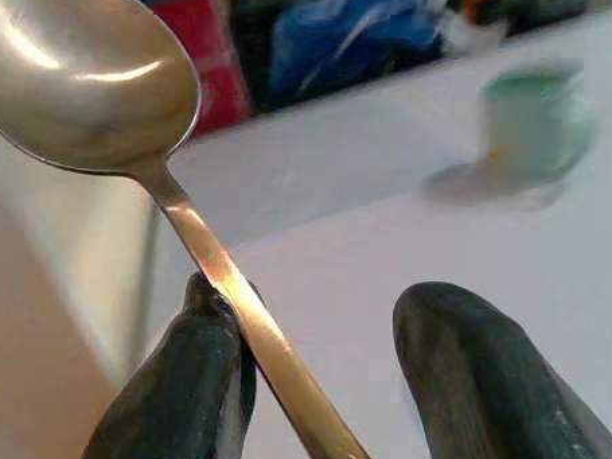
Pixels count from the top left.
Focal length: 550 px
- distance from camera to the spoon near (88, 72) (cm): 13.5
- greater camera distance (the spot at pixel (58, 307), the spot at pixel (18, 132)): spot at pixel (58, 307)
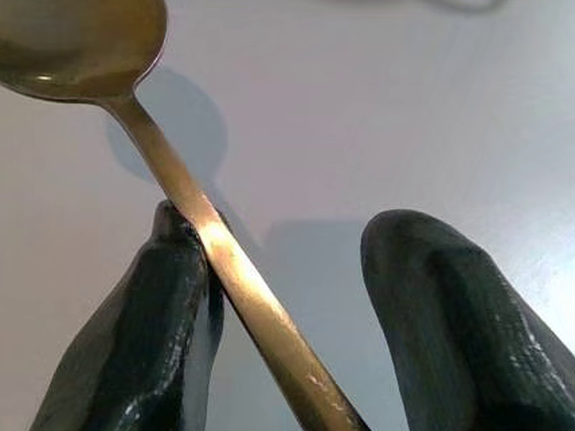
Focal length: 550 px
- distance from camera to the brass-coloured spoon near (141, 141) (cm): 11.7
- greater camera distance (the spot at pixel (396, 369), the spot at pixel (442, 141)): spot at pixel (442, 141)
